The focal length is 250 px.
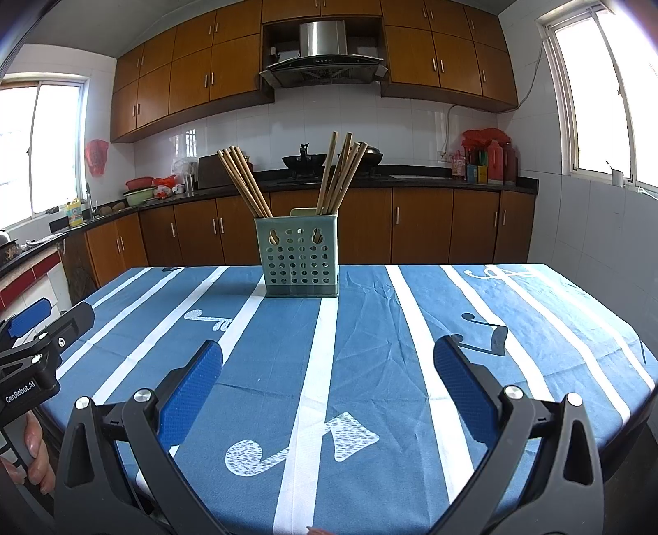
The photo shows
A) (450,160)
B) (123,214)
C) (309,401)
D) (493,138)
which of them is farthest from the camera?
(450,160)

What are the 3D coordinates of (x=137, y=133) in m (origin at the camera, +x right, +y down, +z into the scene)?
(-1.726, -1.205, 1.556)

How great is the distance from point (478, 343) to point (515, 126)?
2116mm

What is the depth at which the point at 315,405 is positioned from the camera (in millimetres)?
218

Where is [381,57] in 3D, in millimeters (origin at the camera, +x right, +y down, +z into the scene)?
(398, -1569, 1390)

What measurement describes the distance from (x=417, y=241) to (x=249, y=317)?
1.369 meters

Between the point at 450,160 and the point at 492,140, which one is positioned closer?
the point at 492,140

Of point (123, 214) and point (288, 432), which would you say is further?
point (123, 214)

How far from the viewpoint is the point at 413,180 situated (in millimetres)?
1419

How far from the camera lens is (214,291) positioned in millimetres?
450

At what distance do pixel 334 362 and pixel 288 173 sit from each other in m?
1.878

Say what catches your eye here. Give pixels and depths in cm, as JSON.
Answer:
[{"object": "table", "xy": [369, 350], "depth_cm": 29.4}, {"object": "pale green perforated utensil holder", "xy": [300, 264], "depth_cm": 40.4}]

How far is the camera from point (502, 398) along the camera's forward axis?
61mm

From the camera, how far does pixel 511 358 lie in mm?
241

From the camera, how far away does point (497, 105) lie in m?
1.391

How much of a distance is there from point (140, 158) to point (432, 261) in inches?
111.77

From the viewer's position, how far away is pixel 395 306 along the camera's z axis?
38.5cm

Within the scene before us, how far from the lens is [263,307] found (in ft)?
1.310
